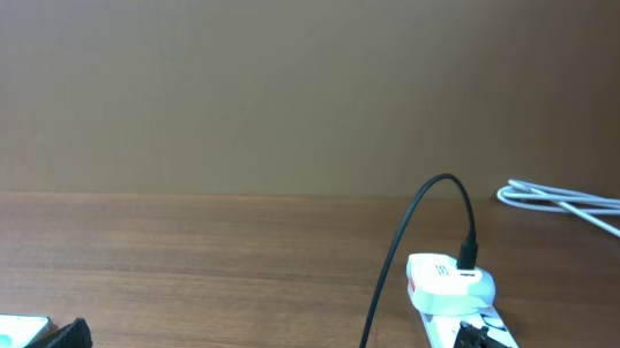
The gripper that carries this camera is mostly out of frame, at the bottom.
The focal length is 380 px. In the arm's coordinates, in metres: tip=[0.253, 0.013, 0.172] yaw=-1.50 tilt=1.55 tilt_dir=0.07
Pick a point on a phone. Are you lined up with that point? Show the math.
Phone: pixel (5, 333)
Spot straight below the gripper: below the image
Offset right in the image ≈ -0.252 m
Offset up in the image ≈ 0.189 m
Image right, in the arm's axes = (cos(yaw), sin(yaw)) = (cos(-1.50), sin(-1.50)) = (0.071, -0.997)
Image up, in the arm's axes = (-sin(yaw), cos(yaw)) = (0.997, 0.071)
Move = offset right × image right + offset up × image up = -0.252 × (0.071, -0.997) + 0.189 × (0.997, 0.071) = (0.171, 0.265) m
Target = tip + move = (0.253, 0.013) + (0.171, 0.265) = (0.424, 0.278) m
Length of the move = √(0.171² + 0.265²) = 0.315 m
Lined up (within 0.02 m)? 0.315 ≥ 0.02, so no
